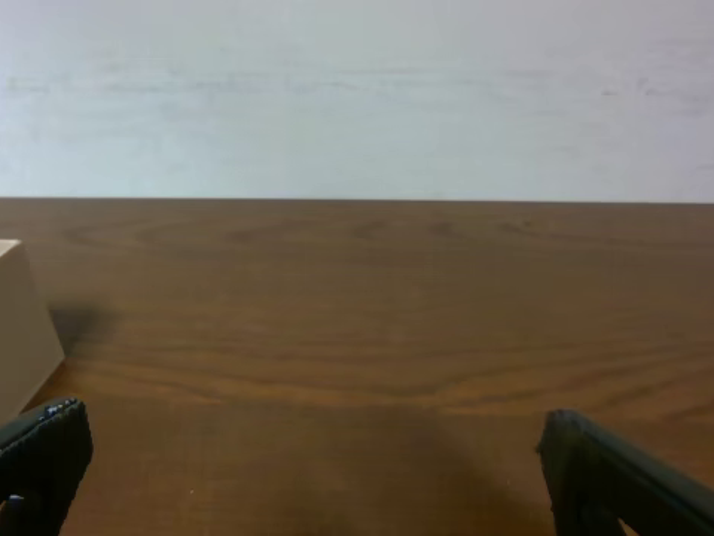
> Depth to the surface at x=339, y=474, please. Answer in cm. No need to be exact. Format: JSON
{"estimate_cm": 28}
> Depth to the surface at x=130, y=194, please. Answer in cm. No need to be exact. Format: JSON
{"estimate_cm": 61}
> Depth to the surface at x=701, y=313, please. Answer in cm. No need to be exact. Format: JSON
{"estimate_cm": 43}
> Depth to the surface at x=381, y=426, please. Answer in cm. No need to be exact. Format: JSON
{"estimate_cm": 31}
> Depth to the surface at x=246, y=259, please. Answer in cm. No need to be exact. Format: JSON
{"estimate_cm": 48}
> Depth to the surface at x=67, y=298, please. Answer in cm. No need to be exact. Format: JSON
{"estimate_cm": 42}
